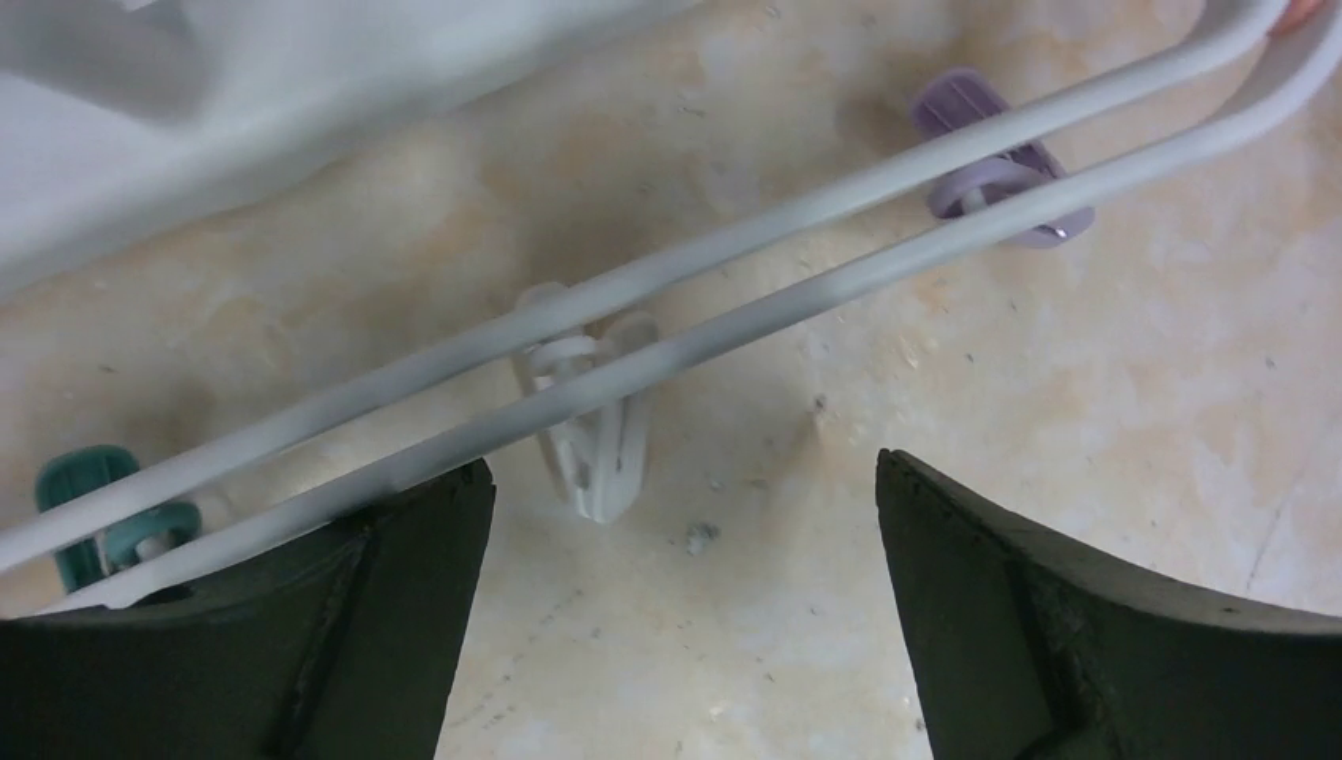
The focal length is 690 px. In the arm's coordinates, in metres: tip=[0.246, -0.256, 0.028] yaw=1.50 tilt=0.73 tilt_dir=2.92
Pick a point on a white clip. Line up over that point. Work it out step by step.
White clip: pixel (594, 447)
Going straight down, the gripper lands at: (673, 449)
Error right in the image ≈ -0.019 m
Error up in the image ≈ 0.004 m
Image right, in the arm's axes = (cos(yaw), sin(yaw)) = (cos(1.50), sin(1.50)) = (0.071, 0.997)
Image up, in the arm's axes = (-sin(yaw), cos(yaw)) = (-0.997, 0.071)
Move = error right × image right + error up × image up = -0.019 × (0.071, 0.997) + 0.004 × (-0.997, 0.071) = (-0.005, -0.019) m
Target = tip + move = (0.246, -0.256) + (-0.005, -0.019) = (0.241, -0.275) m
Length of the move = √((-0.005)² + (-0.019)²) = 0.01965 m
Lined up to begin with (within 0.02 m)? 0.01965 < 0.02, so yes
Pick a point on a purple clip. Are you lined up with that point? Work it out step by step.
Purple clip: pixel (958, 102)
Going straight down, the gripper lands at: (673, 449)
Error right in the image ≈ 0.063 m
Error up in the image ≈ 0.080 m
Image right, in the arm's axes = (cos(yaw), sin(yaw)) = (cos(1.50), sin(1.50)) = (0.071, 0.997)
Image up, in the arm's axes = (-sin(yaw), cos(yaw)) = (-0.997, 0.071)
Move = error right × image right + error up × image up = 0.063 × (0.071, 0.997) + 0.080 × (-0.997, 0.071) = (-0.075, 0.068) m
Target = tip + move = (0.246, -0.256) + (-0.075, 0.068) = (0.171, -0.188) m
Length of the move = √((-0.075)² + 0.068²) = 0.101 m
Lined up (within 0.02 m)? 0.101 ≥ 0.02, so no
